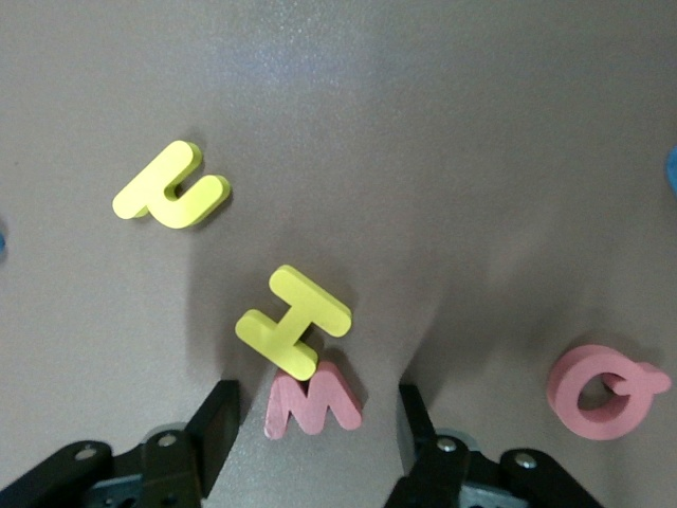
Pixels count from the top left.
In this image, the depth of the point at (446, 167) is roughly 14 centimetres.
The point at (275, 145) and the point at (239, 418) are 10 centimetres apart.
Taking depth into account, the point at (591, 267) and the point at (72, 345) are 19 centimetres apart.
